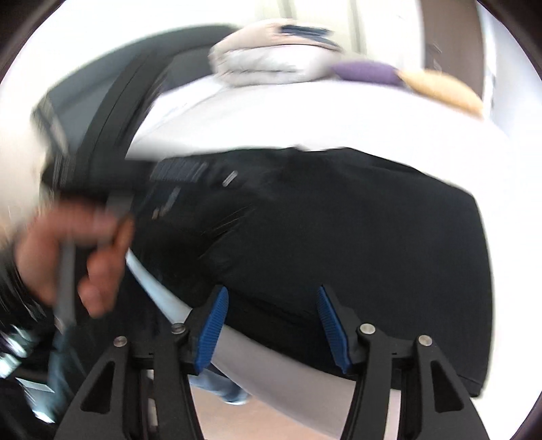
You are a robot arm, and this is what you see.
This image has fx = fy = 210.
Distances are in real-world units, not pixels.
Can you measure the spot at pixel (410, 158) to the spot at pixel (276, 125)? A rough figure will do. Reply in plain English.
I get 363 mm.
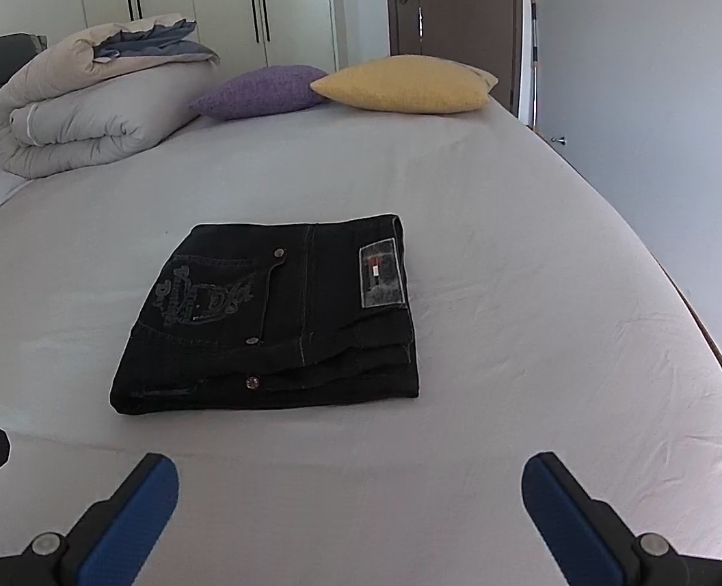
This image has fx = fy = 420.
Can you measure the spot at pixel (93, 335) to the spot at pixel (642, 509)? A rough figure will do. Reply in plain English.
I get 583 mm.
